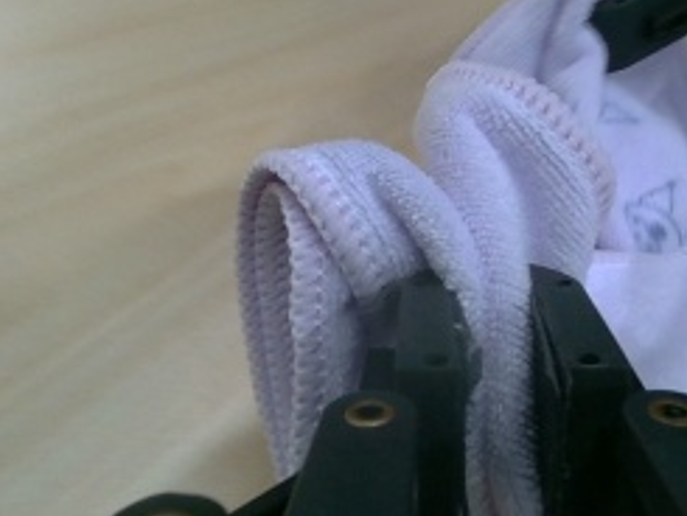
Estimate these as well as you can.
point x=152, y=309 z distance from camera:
17.5 centimeters
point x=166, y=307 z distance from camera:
17.7 centimeters
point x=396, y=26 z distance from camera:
30.5 centimeters
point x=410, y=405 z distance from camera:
7.0 centimeters
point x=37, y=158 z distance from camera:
19.6 centimeters
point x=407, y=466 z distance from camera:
6.0 centimeters
